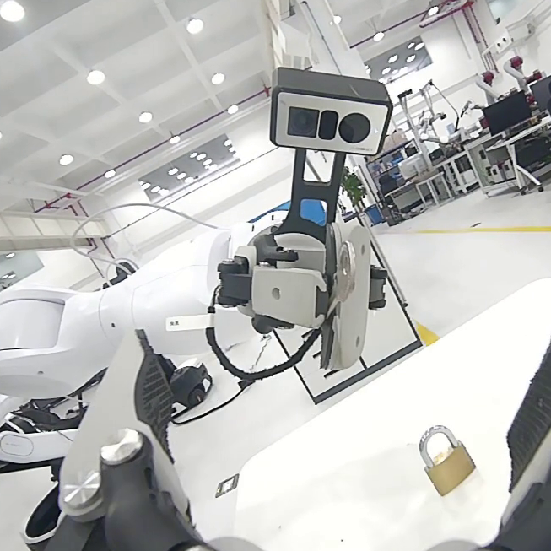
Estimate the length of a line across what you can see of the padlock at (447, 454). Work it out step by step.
Physical span ~ 4.3 cm
Opposite edges: (425, 470), (463, 444)
Apparent span = sqrt((463 - 425)**2 + (470 - 444)**2) = 46 px
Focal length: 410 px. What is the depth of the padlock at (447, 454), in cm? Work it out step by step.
Distance = focal length * physical span / apparent span = 410 * 4.3 / 46 = 38.3 cm
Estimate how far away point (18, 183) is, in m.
5.461
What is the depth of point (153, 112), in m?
5.795
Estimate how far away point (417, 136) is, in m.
5.977
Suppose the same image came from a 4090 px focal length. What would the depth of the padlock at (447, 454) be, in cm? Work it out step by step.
Distance = focal length * physical span / apparent span = 4090 * 4.3 / 46 = 382.3 cm
